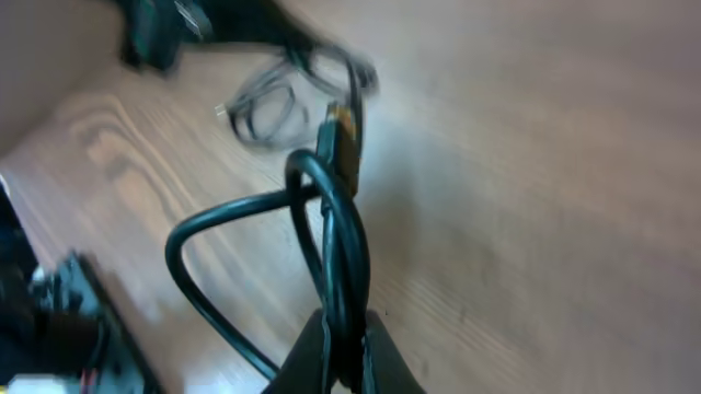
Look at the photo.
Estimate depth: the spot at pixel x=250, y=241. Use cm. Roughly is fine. 38 centimetres
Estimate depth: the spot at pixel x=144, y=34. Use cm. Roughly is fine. 19 centimetres
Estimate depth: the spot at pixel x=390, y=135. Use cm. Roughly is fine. 38 centimetres
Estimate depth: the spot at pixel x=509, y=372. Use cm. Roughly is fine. 25 centimetres
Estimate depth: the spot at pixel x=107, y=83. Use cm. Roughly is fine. 66 centimetres
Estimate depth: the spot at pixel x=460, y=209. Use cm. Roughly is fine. 32 centimetres
